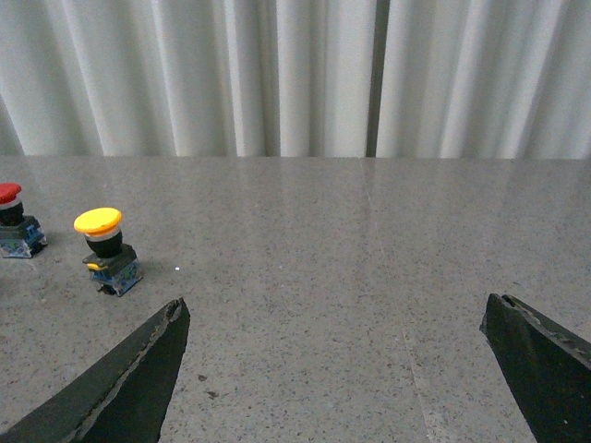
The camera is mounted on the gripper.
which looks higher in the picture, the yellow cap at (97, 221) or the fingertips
In the picture, the yellow cap at (97, 221) appears higher than the fingertips.
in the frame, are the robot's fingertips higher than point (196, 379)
Yes.
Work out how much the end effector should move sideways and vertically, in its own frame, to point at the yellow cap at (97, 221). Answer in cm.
It's 17.9 centimetres to the left and 8.4 centimetres down in the gripper's frame.
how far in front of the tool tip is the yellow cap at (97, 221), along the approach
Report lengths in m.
Approximately 0.197 metres.
